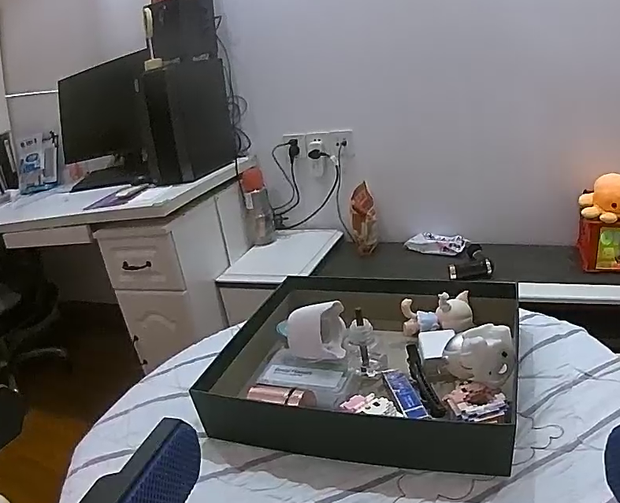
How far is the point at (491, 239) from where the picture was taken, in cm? 152.5 cm.
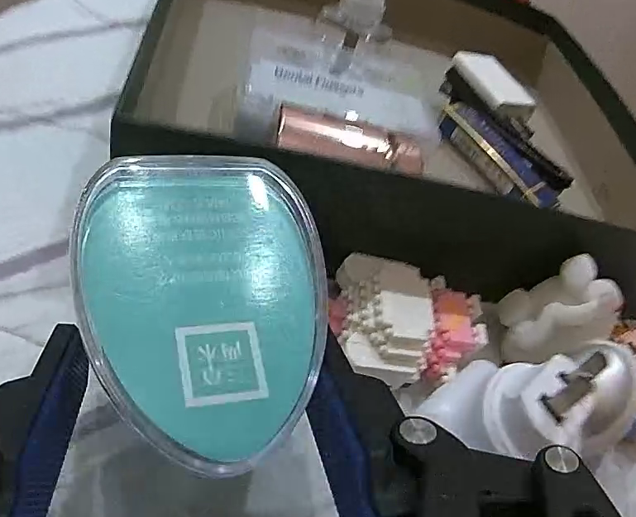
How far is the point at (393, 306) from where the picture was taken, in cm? 16.2 cm.
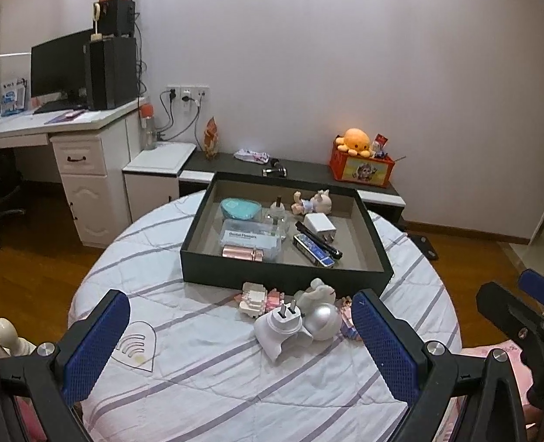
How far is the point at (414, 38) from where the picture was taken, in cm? 112.8 cm.
